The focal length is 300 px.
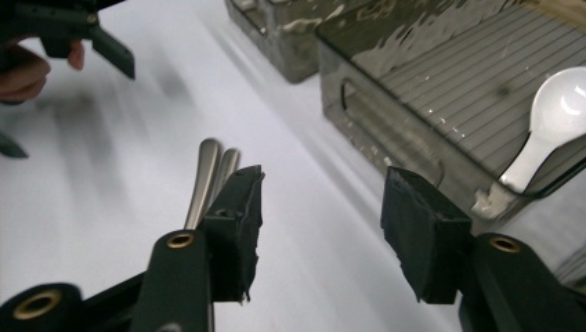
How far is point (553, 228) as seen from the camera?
0.18 meters

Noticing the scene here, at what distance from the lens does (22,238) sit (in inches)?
8.97

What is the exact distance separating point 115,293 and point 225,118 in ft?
0.71

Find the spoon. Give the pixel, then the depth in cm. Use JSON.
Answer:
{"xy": [552, 118], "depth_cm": 21.2}

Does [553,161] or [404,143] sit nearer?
[404,143]

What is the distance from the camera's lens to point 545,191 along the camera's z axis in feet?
0.40

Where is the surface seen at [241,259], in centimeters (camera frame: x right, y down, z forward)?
(-1.2, 2.3, 7.3)

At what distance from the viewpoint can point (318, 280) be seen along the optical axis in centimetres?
18.2

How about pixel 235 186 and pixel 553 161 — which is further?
pixel 553 161

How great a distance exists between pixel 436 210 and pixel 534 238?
0.16 meters

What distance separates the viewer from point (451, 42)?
11.06 inches

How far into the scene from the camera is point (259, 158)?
237 millimetres

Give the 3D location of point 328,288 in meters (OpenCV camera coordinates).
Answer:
(0.021, 0.073, 0.179)

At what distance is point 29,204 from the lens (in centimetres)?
24.5

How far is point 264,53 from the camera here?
29.7cm

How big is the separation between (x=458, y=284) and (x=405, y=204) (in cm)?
2.3

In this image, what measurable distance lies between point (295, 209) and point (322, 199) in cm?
2.0

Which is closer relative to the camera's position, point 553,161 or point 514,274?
point 514,274
